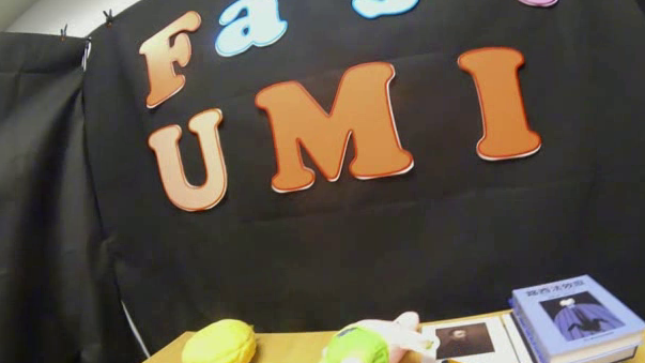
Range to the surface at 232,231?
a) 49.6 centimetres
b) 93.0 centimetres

b

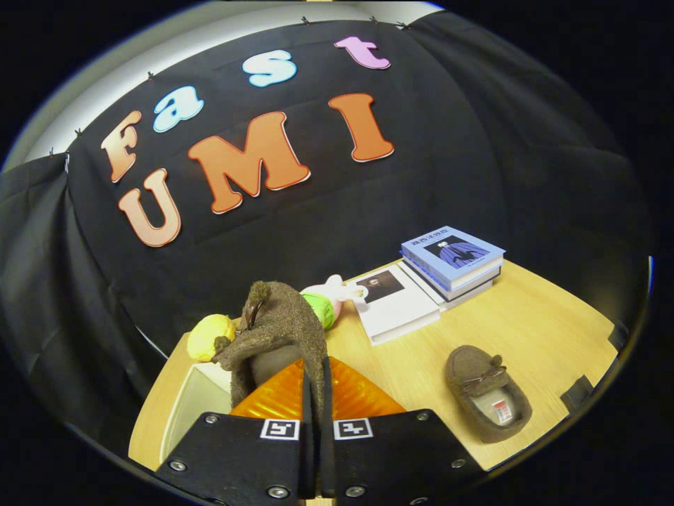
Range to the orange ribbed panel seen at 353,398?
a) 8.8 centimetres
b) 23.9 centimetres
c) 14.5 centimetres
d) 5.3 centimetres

a

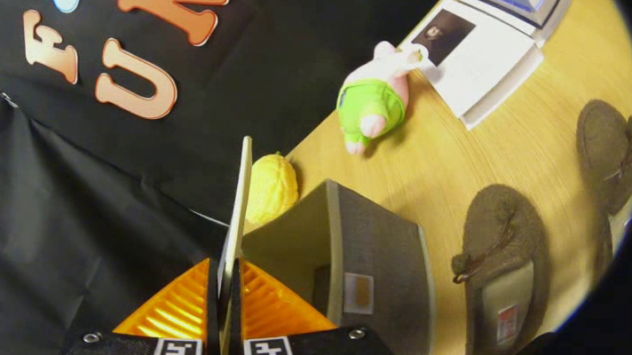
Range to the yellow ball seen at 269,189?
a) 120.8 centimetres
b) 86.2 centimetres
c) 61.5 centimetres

c

